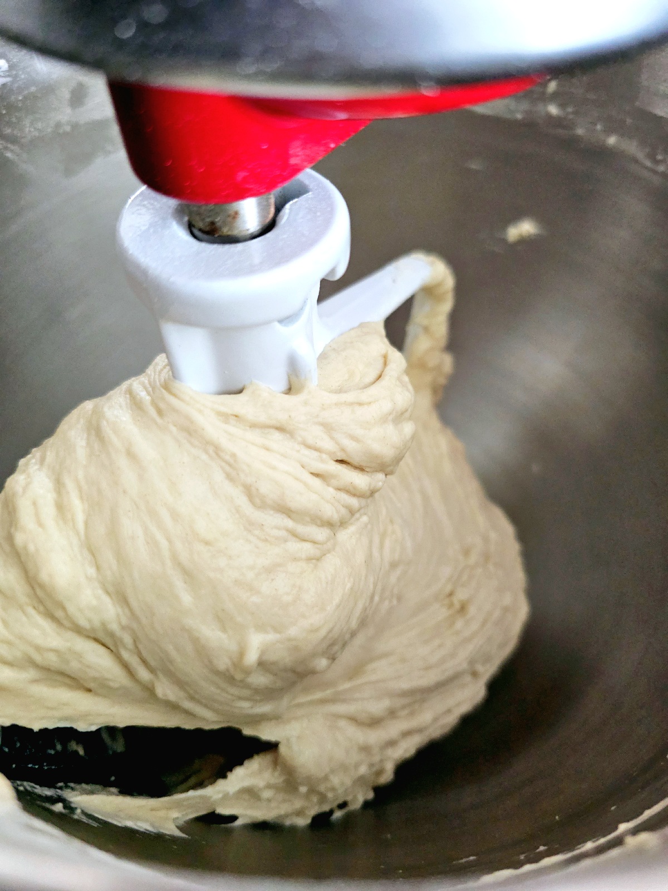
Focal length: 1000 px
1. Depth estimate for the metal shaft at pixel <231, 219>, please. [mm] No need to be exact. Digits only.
161
